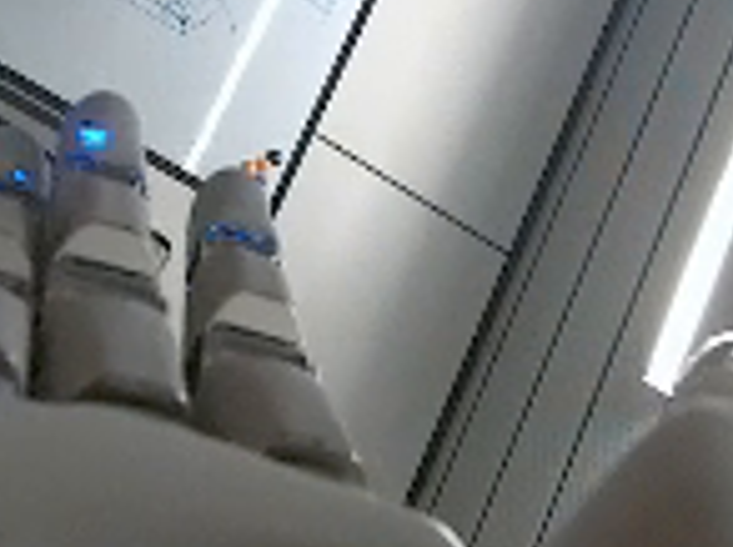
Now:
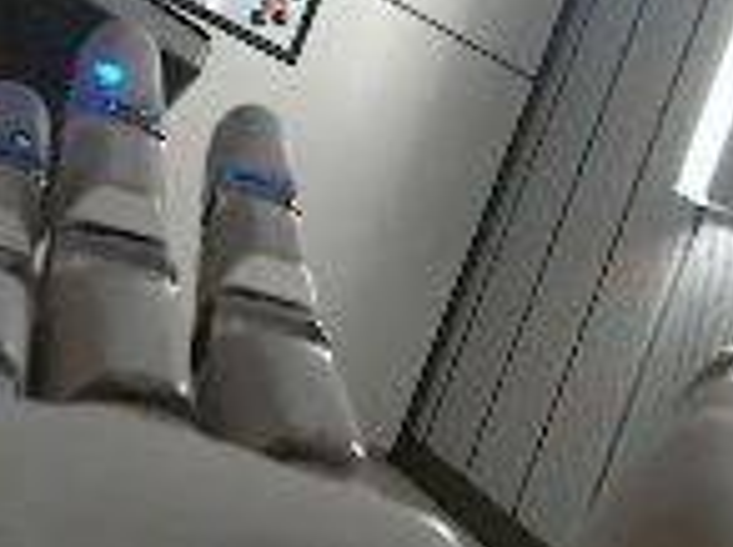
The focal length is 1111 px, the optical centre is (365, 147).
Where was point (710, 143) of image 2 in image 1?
[680, 329]
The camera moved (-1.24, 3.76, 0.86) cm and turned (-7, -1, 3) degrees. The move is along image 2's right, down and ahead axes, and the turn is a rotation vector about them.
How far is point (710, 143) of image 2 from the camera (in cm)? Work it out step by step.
In image 1: (680, 329)
Lens distortion: small, but non-square pixels can throw off triangulation
Estimated depth ≈ 180.2 cm
